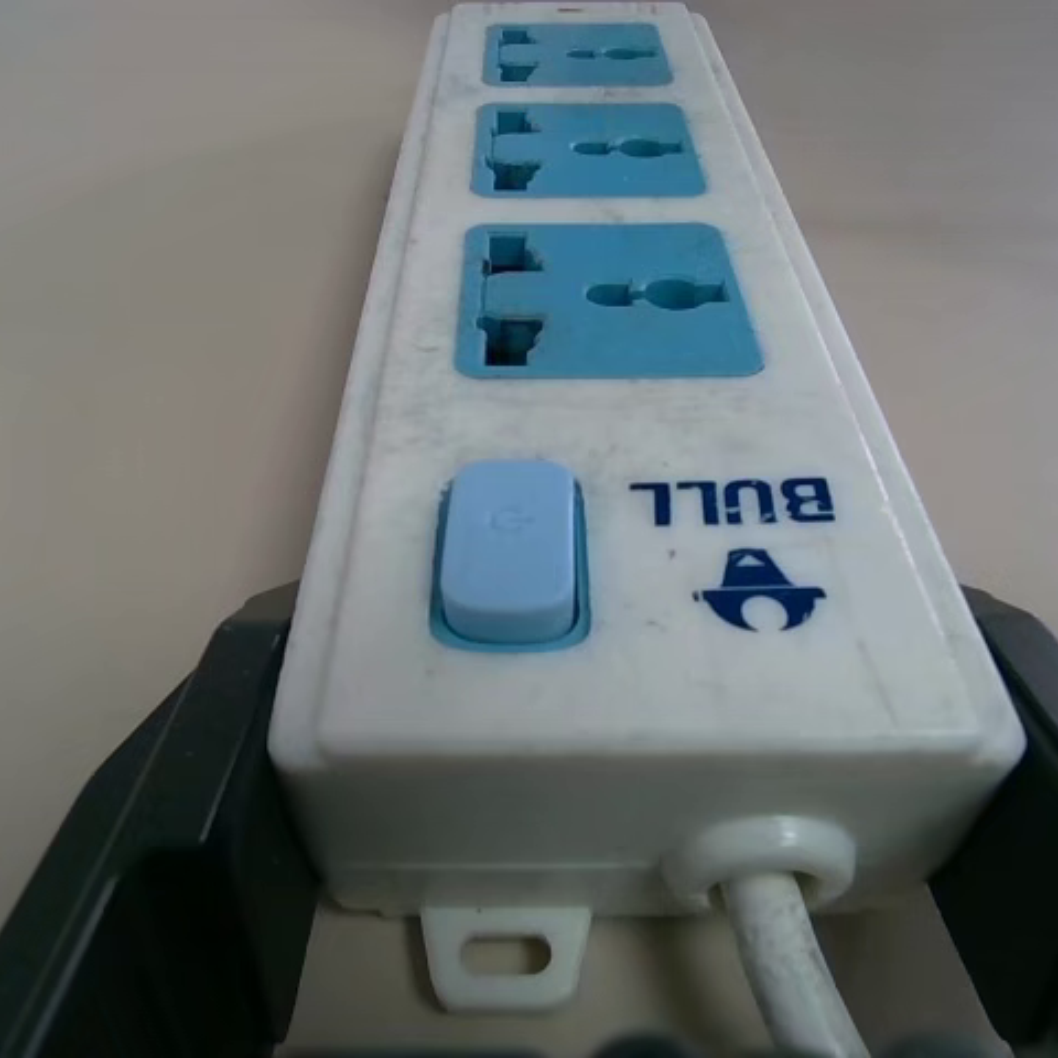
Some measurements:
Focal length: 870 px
### Measure the width of the pale blue switch at pixel (508, 560) from the image.
0.4 inches

### camera to the pale blue switch at pixel (508, 560) distance pls
A) 1.6 inches
B) 2.8 inches
B)

